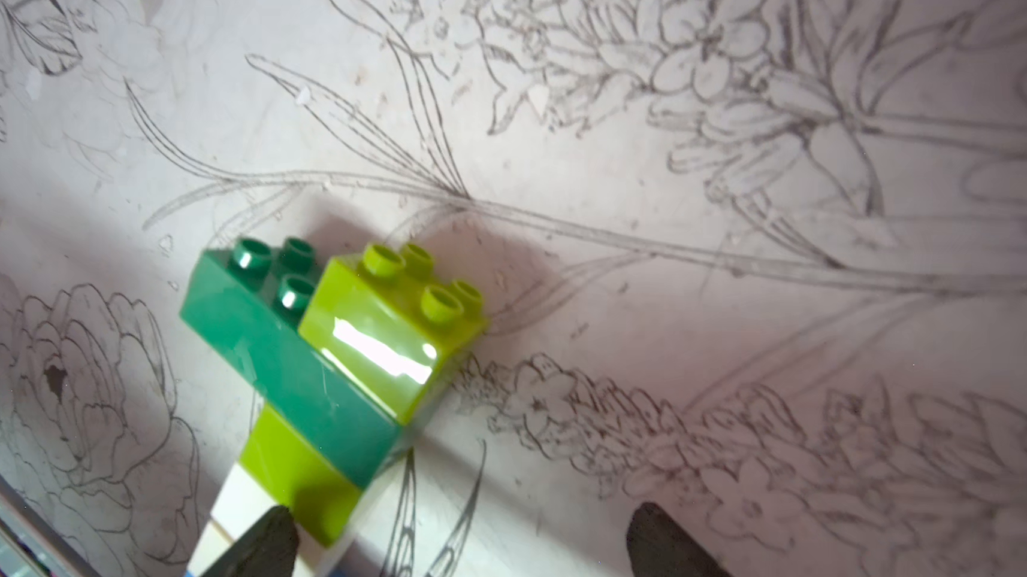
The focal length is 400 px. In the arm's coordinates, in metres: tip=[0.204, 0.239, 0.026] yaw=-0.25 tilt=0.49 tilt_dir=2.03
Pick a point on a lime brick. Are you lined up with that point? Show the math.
Lime brick: pixel (395, 327)
Where the gripper would land: (489, 484)
Gap right in the image ≈ -0.012 m
Gap up in the image ≈ 0.047 m
Image right, in the arm's axes = (cos(yaw), sin(yaw)) = (cos(-0.25), sin(-0.25)) = (0.969, -0.247)
Image up, in the arm's axes = (-sin(yaw), cos(yaw)) = (0.247, 0.969)
Move = gap right × image right + gap up × image up = -0.012 × (0.969, -0.247) + 0.047 × (0.247, 0.969) = (0.000, 0.049) m
Goal = tip + move = (0.204, 0.239) + (0.000, 0.049) = (0.204, 0.288) m
Length of the move = √(0.000² + 0.049²) = 0.049 m
Lined up (within 0.02 m)? 0.049 ≥ 0.02, so no
